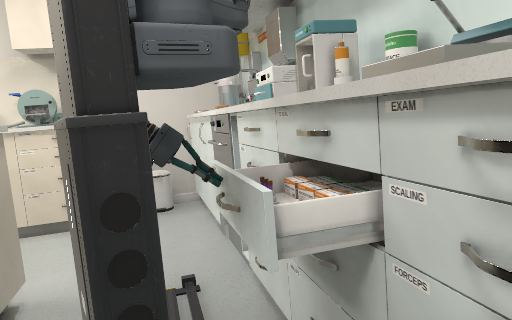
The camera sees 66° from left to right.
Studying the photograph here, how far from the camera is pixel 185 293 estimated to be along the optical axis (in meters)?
1.936

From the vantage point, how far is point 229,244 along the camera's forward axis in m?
2.638

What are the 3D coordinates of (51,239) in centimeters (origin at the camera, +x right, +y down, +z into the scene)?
(-163.0, 63.4, 312.6)

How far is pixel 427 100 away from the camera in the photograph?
59.2cm

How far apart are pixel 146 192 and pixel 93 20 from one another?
25.4cm

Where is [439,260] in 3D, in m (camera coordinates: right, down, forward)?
(0.283, 0.155, 0.606)

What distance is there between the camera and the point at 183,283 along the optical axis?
6.496ft

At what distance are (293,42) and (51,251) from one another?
224.0cm

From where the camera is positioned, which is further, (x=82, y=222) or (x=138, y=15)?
(x=138, y=15)

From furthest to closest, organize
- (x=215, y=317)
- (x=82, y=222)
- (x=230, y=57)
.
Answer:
(x=215, y=317), (x=230, y=57), (x=82, y=222)

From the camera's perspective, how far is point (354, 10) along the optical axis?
6.153 ft

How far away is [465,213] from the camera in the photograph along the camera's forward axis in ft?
1.784

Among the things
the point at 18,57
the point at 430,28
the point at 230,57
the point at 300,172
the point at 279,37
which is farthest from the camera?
the point at 18,57

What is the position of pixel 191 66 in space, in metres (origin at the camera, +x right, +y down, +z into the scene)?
(-0.105, -0.152, 0.637)

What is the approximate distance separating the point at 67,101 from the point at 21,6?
334.5cm

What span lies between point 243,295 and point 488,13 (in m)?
1.496

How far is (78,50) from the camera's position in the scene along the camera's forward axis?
54.2 cm

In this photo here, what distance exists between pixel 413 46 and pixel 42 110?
3.122m

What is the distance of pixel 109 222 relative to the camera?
1.841 ft

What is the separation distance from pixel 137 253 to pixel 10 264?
5.298 feet

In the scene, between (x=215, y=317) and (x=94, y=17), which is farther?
(x=215, y=317)

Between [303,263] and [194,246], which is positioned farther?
[194,246]

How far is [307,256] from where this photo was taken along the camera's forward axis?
1.065m
